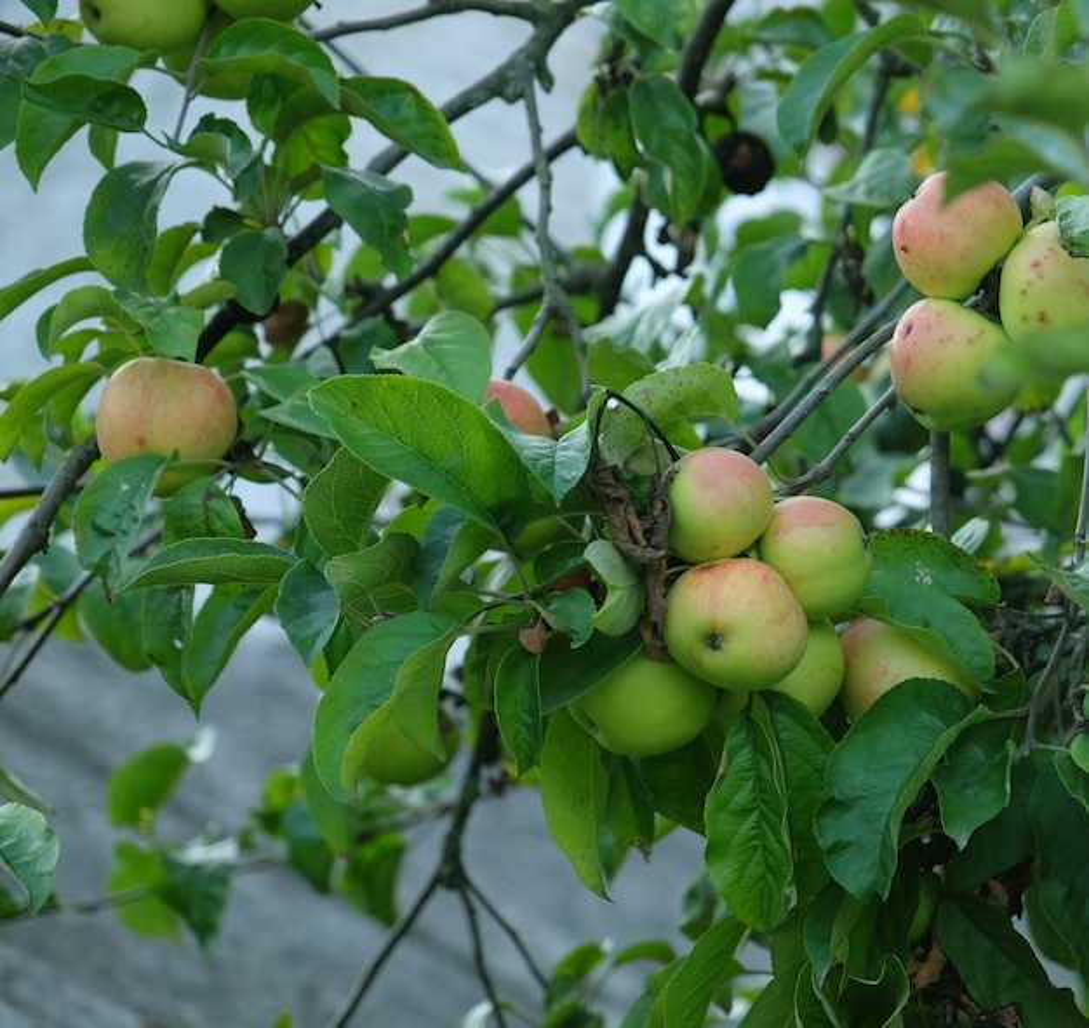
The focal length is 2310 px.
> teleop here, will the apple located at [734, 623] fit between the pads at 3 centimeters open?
no
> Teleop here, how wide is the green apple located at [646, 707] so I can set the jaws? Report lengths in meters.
0.062 meters
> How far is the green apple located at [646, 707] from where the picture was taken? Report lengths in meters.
0.975 meters
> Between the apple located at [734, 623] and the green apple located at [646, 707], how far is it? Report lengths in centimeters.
7.4 centimeters
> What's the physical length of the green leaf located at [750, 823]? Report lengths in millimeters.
98 millimeters
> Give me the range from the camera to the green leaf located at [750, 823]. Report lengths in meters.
0.975 meters
